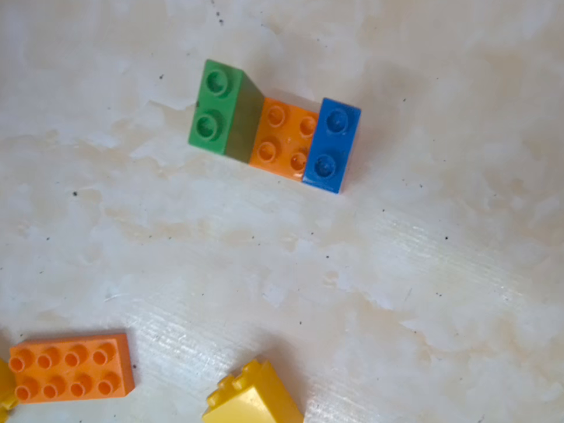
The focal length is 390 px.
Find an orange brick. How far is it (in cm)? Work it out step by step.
Position in the image: (81, 367)
Edges: (14, 373), (131, 364)
Size in pixels = √((131 − 14)² + (373 − 364)²) = 117 px
True size ≈ 6.7 cm
Distance from the camera = focal length × true size ÷ size in pixels = 390 × 6.7 ÷ 117 = 22.3 cm
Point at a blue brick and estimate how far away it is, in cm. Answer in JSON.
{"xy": [330, 151], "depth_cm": 15.5}
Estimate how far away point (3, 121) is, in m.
0.210
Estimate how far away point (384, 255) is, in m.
0.205
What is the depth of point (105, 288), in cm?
21.9
